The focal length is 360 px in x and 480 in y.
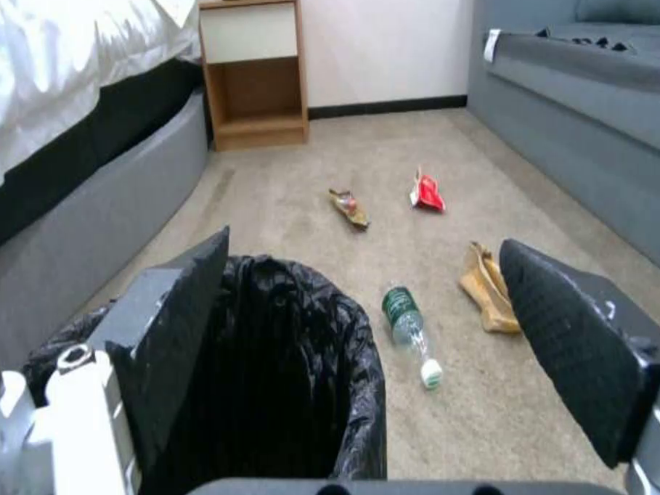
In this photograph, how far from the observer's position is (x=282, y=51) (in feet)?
4.62

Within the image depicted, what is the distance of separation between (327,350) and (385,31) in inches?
65.40

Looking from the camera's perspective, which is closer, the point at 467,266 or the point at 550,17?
the point at 467,266

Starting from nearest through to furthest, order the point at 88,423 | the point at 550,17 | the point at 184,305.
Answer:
1. the point at 88,423
2. the point at 184,305
3. the point at 550,17

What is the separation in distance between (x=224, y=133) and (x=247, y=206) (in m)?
0.53

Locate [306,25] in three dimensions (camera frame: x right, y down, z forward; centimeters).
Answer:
(-11.3, -78.9, 167.7)

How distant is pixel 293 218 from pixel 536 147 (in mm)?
831

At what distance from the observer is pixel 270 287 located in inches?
12.64

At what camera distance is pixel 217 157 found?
4.834ft

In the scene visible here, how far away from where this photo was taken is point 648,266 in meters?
0.77

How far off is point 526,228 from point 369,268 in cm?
43.8

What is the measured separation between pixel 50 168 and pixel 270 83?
1125 millimetres

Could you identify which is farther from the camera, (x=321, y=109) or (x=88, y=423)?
(x=321, y=109)

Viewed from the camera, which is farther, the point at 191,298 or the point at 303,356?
the point at 303,356

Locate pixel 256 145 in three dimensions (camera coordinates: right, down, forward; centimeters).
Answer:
(-31.7, -33.2, 154.4)

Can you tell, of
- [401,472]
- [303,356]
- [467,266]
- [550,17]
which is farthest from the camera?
[550,17]

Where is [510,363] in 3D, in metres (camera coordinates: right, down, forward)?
(0.310, 0.149, 0.599)

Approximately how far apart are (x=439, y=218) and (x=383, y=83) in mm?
967

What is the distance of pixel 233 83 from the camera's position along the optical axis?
5.499ft

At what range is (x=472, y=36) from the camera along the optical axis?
1.69 m

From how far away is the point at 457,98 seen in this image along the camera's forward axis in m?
1.81

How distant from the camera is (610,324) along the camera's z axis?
0.276 feet

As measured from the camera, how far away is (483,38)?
1.50m
